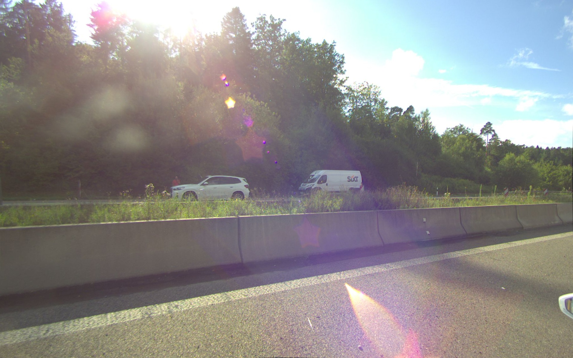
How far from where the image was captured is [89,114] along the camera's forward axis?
25.5 metres

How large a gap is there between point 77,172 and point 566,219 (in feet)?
96.3

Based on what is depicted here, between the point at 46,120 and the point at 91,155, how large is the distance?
3.71 metres

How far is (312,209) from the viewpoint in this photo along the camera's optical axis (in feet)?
21.5

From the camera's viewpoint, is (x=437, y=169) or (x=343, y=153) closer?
(x=343, y=153)

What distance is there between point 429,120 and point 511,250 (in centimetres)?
7325

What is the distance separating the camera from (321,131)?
3291cm

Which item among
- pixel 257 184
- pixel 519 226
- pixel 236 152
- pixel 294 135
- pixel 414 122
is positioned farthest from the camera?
pixel 414 122

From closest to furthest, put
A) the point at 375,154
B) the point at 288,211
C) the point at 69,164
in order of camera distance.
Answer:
the point at 288,211
the point at 69,164
the point at 375,154

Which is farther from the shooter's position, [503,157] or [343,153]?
[503,157]

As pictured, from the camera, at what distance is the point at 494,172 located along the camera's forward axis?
190 feet

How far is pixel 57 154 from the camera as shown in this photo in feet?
70.7

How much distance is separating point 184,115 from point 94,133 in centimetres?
692

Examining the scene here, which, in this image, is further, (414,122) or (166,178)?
(414,122)

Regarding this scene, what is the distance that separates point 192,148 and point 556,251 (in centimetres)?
2382

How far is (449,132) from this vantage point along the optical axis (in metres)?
77.9

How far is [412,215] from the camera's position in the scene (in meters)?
7.80

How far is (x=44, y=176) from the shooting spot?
21301 millimetres

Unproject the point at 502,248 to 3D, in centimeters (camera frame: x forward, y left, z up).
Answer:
(676, -491, -149)

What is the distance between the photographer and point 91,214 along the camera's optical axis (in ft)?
14.6

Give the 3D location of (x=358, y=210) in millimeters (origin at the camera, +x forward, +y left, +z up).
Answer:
(6812, -1622, -655)

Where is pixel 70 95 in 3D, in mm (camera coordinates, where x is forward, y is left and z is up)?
(22638, 16811, 6356)

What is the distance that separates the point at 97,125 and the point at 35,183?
5.84 meters
